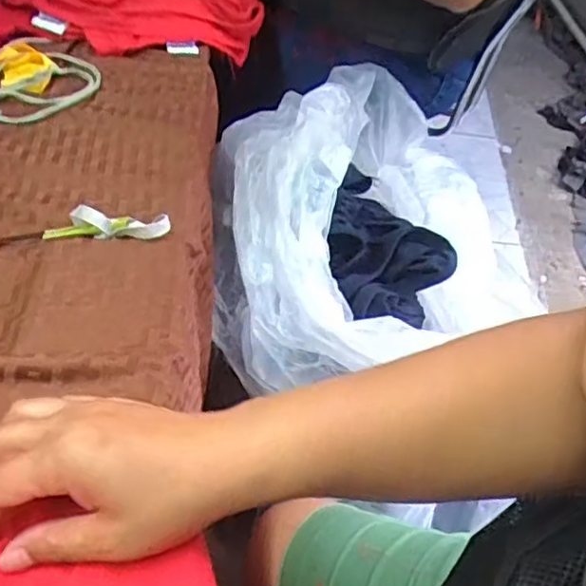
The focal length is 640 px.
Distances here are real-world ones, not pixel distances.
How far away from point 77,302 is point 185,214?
13.0cm

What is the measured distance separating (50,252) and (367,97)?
0.569m

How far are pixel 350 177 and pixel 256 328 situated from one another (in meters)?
0.388

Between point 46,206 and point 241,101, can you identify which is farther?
point 241,101

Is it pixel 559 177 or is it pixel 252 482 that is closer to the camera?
pixel 252 482

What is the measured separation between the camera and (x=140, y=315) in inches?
16.16

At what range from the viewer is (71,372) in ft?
1.201

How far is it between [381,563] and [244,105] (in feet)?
1.721

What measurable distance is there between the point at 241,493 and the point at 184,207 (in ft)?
0.944

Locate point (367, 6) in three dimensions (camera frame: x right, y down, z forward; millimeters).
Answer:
(102, -396, 884)

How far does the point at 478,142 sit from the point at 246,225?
1.409 metres

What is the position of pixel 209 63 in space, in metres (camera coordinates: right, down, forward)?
(-0.091, -0.250, 0.694)

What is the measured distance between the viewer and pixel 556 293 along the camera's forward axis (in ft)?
4.678

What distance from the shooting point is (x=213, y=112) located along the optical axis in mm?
668

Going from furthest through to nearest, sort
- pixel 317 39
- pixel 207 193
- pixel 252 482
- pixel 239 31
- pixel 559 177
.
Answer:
pixel 559 177 → pixel 317 39 → pixel 239 31 → pixel 207 193 → pixel 252 482

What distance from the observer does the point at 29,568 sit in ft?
0.950

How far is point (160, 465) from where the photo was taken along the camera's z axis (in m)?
0.274

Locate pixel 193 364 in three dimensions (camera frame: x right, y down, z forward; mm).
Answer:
(-65, 46, 415)

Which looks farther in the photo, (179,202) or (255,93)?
(255,93)

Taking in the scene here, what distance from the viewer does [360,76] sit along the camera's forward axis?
878mm

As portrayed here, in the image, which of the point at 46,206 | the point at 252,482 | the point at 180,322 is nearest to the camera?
the point at 252,482

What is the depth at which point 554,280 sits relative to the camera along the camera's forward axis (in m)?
1.468

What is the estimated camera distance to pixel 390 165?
0.947 m
